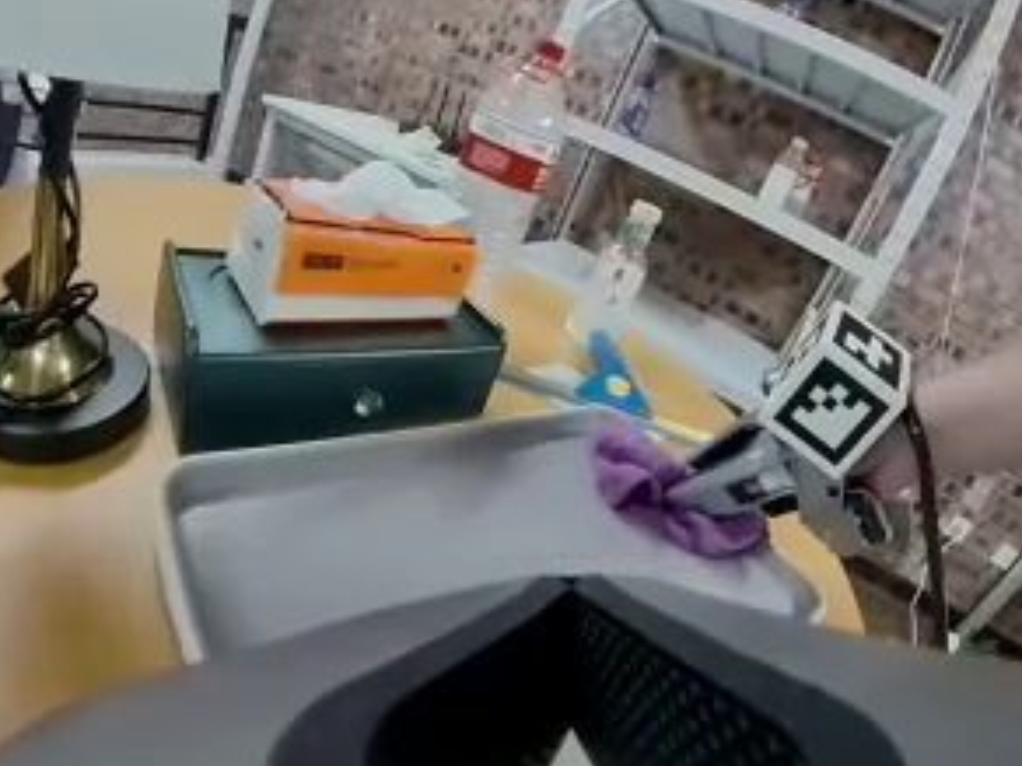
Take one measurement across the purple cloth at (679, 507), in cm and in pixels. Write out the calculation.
Real span ≈ 14.8 cm
Edges: (592, 444), (745, 555)
Span in the image = sqrt((745 - 592)^2 + (555 - 444)^2) = 189 px
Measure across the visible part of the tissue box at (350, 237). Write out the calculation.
Real span ≈ 9.6 cm
Edges: (349, 180), (353, 319)
Span in the image = sqrt((353 - 349)^2 + (319 - 180)^2) = 139 px
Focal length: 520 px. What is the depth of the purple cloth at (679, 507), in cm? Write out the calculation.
Distance = focal length * real span / span in the image = 520 * 14.8 / 189 = 40.7 cm
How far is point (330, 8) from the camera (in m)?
2.330
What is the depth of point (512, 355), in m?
0.604
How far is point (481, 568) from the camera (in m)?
0.293
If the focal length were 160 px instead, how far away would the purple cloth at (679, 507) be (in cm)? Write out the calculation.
Distance = focal length * real span / span in the image = 160 * 14.8 / 189 = 12.5 cm
